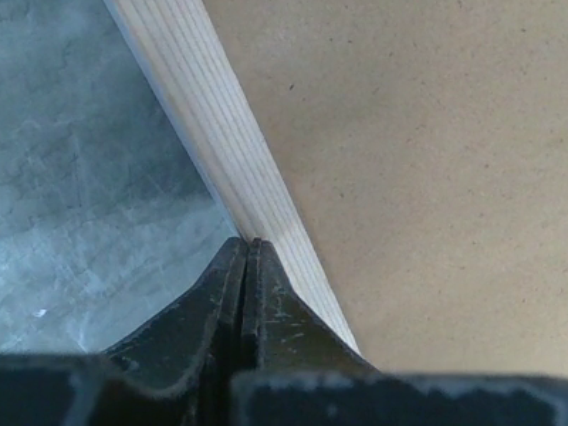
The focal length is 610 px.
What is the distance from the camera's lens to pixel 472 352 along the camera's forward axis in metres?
0.233

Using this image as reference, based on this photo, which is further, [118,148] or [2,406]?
[118,148]

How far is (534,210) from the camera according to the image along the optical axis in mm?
201

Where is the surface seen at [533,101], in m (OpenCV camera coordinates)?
(0.072, -0.032, 0.175)

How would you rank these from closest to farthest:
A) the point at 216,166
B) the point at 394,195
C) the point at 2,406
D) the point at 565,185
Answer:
the point at 2,406
the point at 216,166
the point at 394,195
the point at 565,185

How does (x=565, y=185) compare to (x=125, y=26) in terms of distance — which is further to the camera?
(x=565, y=185)

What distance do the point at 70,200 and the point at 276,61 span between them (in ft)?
0.193

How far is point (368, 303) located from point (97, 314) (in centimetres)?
8.2

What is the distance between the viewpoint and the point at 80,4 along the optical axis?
0.123 m

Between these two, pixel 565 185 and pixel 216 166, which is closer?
pixel 216 166

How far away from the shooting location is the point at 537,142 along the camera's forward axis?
18.5 centimetres

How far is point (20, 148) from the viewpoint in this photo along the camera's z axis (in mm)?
133

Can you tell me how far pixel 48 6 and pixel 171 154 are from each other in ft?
0.147

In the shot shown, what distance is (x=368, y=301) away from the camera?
19.5 cm

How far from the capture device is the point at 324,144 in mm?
156

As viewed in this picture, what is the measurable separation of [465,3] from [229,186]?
0.074m

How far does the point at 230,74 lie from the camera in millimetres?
131

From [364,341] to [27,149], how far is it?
0.401 feet

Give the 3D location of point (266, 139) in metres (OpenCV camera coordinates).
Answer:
(-0.004, -0.018, 0.149)

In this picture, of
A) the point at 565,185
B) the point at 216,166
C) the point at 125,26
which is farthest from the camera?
the point at 565,185

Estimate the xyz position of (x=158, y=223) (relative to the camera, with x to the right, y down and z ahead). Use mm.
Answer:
(-33, 3, 159)

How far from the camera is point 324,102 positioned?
0.150 meters

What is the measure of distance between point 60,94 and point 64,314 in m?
0.061
